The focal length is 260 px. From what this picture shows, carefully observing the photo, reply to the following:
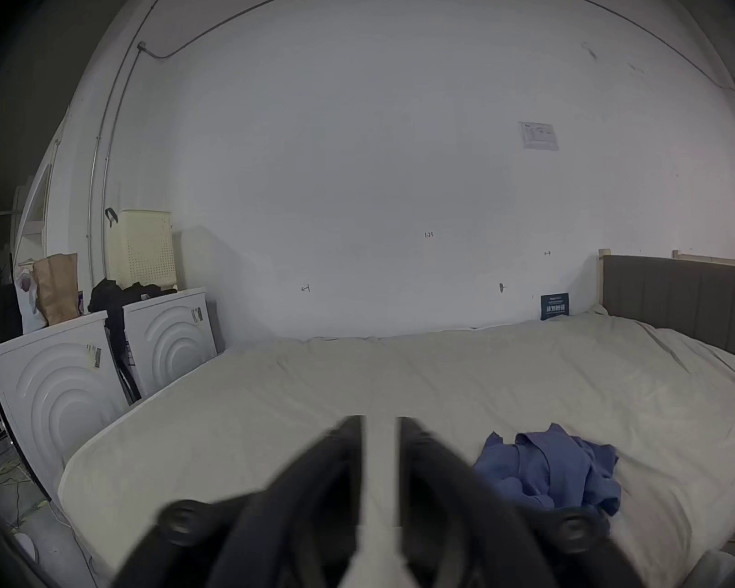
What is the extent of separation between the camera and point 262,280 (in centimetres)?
135.8

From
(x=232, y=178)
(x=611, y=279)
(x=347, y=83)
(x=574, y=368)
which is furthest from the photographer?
(x=232, y=178)

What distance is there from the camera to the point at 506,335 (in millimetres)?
949

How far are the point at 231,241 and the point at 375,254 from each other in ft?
2.736

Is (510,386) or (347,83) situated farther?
(347,83)

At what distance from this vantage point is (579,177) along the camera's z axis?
0.991 m

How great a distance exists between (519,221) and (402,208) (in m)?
0.583

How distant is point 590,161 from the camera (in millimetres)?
960

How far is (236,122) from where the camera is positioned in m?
1.257

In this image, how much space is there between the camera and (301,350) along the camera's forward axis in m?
1.094

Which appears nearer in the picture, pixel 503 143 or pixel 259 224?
pixel 503 143

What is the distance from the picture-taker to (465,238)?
3.792ft

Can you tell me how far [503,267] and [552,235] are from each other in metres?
0.326

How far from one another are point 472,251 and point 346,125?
0.905 m

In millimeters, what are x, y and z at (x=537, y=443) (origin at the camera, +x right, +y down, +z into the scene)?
(234, 208, 270)

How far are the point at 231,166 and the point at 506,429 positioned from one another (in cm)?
172.9

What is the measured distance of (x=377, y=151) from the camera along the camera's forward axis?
3.817 feet

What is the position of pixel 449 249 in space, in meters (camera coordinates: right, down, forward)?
(0.384, -0.214, 1.176)

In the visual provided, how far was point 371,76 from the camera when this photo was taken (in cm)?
109.6

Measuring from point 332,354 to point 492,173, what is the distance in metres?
1.115

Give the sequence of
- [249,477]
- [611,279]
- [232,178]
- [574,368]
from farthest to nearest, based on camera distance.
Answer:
1. [232,178]
2. [611,279]
3. [574,368]
4. [249,477]

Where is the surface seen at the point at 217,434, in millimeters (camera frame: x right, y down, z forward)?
(-367, 332, 503)

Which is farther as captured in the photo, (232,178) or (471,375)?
(232,178)
